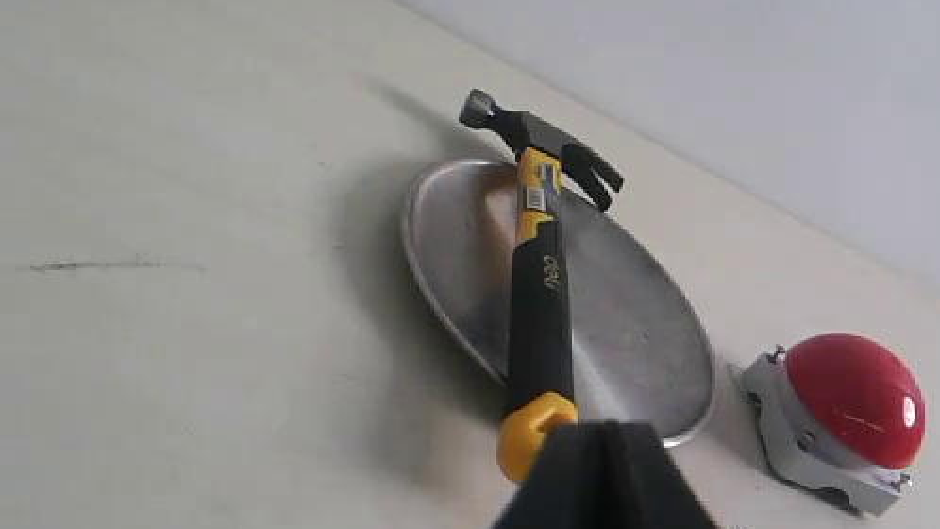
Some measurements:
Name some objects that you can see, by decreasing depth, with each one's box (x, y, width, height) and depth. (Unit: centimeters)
1. gray metal bowl: [402, 159, 311, 287], 51.7 cm
2. black and orange hammer: [459, 89, 164, 393], 38.1 cm

